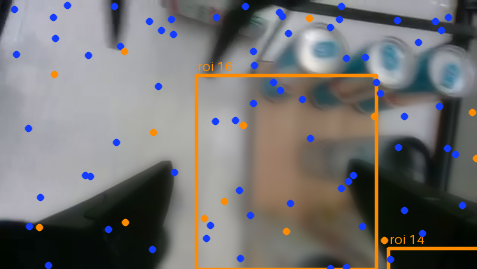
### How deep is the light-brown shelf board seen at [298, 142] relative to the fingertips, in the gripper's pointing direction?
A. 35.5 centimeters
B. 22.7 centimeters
B

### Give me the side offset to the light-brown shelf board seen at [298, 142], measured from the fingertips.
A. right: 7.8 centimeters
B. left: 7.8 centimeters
A

